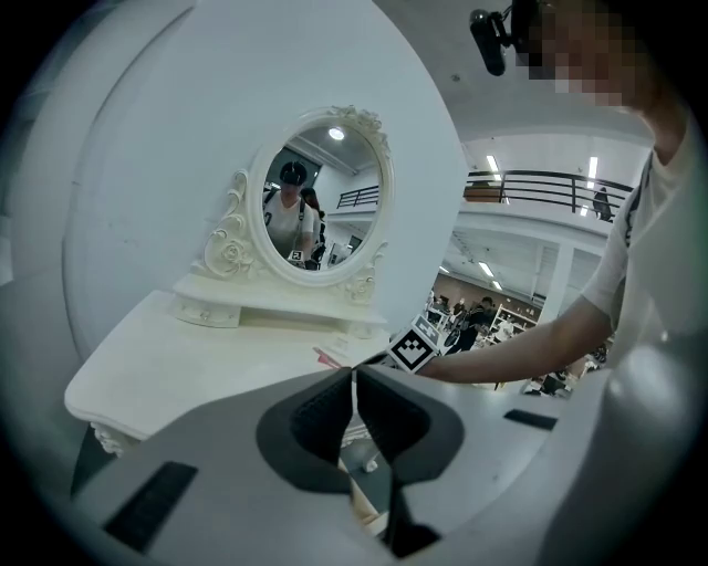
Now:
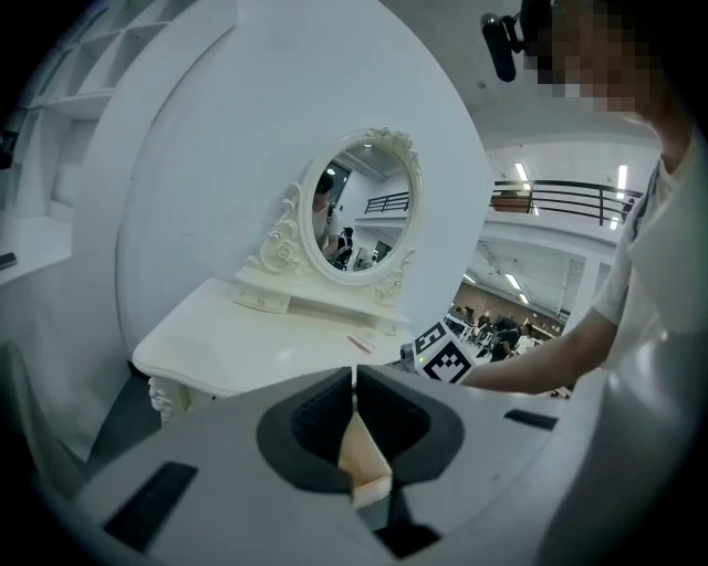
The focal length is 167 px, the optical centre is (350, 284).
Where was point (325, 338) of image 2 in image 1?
[286, 354]
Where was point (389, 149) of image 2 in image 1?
[356, 131]
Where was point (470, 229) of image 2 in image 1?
[444, 219]
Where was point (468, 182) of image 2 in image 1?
[442, 170]
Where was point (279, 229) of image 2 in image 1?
[224, 225]
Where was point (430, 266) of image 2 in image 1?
[405, 260]
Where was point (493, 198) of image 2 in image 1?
[467, 189]
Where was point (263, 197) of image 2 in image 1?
[208, 189]
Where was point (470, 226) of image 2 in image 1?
[444, 216]
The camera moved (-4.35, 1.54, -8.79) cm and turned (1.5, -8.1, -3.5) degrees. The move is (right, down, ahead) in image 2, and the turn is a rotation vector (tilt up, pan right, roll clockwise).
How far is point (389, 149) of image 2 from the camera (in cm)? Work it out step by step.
In image 1: (356, 131)
Lens distortion: too large to triangulate
Estimated depth ≈ 60.0 cm
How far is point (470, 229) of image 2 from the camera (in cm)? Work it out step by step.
In image 1: (444, 219)
Lens distortion: too large to triangulate
Estimated depth ≈ 97.8 cm
